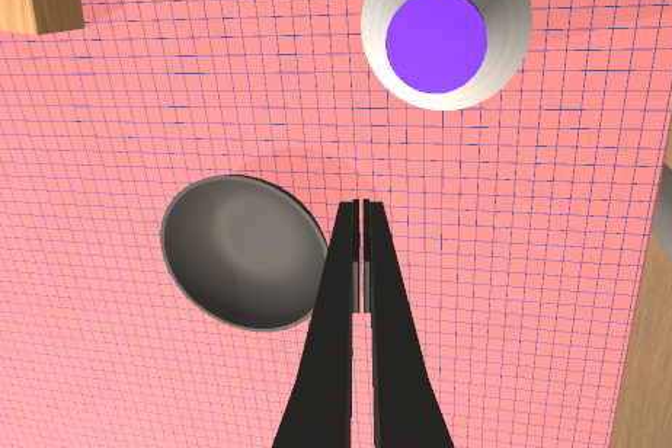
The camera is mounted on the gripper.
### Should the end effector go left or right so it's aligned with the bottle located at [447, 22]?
right

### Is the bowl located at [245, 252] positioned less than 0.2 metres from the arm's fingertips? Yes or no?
No

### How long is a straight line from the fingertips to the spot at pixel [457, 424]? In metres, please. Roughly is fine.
0.35

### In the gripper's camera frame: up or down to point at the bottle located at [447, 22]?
up

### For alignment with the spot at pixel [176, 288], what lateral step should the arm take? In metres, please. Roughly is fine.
left by 0.15

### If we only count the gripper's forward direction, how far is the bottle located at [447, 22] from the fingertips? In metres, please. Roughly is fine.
0.05

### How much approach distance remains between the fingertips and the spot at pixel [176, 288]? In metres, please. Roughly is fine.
0.22

